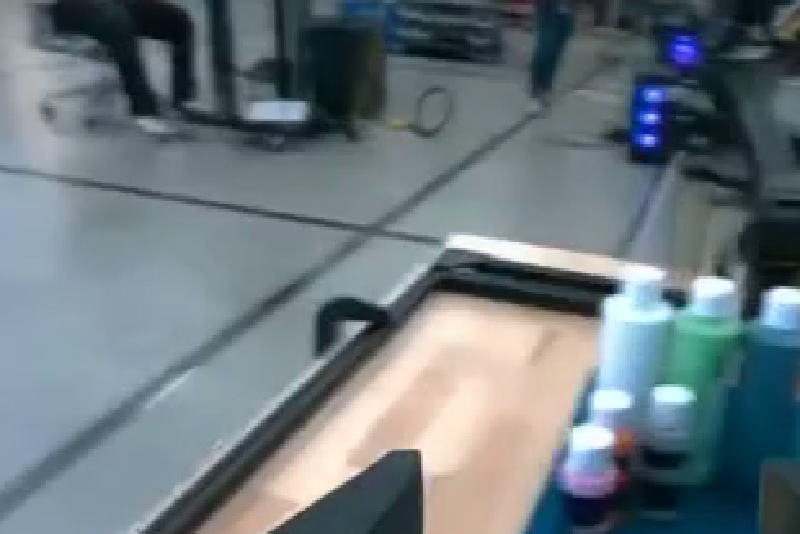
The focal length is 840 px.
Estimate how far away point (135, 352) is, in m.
2.502
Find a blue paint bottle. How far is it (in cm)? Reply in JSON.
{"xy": [778, 344], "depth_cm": 58.8}
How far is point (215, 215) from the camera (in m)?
3.483
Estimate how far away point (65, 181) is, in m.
3.775
